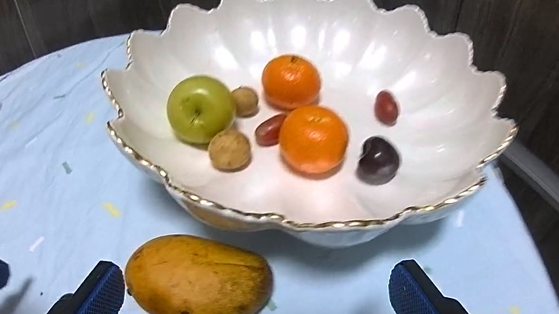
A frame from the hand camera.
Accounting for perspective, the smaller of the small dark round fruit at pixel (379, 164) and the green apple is the small dark round fruit.
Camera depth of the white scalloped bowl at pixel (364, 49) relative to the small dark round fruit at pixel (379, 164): farther.
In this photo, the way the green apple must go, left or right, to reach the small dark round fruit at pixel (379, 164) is right.
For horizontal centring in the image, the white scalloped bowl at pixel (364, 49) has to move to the left.
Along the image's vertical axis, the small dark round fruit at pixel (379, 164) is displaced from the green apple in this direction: down.
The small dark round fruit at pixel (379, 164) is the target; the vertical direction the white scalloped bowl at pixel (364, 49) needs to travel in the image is down.
